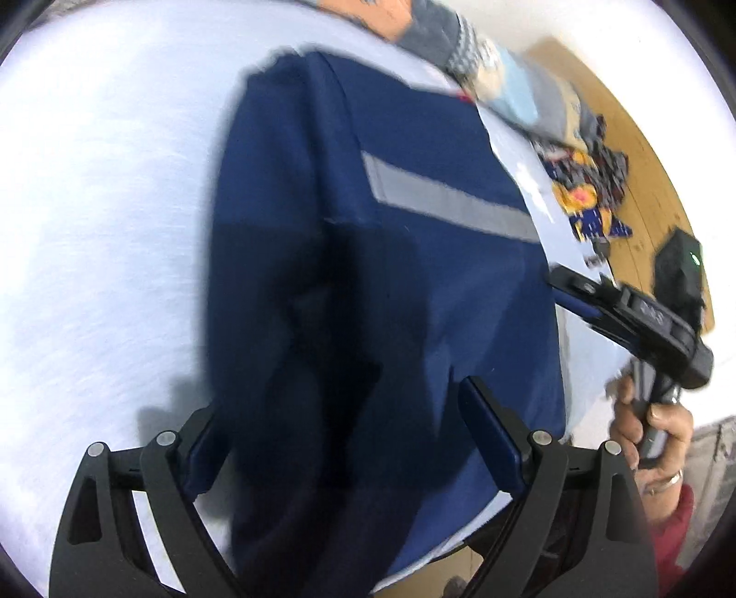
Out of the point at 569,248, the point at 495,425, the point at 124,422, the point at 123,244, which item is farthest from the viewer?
the point at 569,248

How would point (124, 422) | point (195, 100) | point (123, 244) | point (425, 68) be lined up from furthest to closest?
point (425, 68), point (195, 100), point (123, 244), point (124, 422)

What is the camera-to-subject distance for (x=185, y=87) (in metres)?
0.16

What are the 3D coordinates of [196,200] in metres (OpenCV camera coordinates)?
(-0.097, -0.063, 0.146)

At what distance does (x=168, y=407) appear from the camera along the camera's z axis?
0.370 ft

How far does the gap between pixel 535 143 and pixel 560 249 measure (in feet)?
1.24

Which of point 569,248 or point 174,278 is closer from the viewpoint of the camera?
point 174,278

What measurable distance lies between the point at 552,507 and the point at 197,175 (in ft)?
0.73

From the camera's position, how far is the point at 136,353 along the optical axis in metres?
0.11

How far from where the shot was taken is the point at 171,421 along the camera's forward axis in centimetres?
11.1

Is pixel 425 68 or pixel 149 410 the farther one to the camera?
pixel 425 68

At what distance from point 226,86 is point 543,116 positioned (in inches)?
27.70

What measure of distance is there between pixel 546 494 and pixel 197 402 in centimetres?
14.4

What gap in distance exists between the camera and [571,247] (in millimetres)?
489

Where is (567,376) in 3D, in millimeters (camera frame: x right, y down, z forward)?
(331, 114, 336)

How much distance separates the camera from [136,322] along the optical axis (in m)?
0.12

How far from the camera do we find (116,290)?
11.5 centimetres

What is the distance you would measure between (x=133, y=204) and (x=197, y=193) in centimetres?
4.3

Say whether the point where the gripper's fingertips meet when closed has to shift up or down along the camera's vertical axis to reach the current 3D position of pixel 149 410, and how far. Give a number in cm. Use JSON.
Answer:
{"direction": "down", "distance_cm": 2.0}

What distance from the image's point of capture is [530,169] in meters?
0.49

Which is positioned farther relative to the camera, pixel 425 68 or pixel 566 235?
pixel 566 235

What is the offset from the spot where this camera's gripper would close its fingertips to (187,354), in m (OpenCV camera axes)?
(-0.085, -0.008, -0.005)

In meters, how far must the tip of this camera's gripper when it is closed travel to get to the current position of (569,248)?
0.60

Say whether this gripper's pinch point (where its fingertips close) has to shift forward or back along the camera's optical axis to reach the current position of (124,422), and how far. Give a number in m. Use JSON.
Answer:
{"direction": "back", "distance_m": 0.031}

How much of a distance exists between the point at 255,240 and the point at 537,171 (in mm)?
693

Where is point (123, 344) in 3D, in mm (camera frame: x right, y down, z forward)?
(-121, 22, 111)

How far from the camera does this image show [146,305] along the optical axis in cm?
12.2
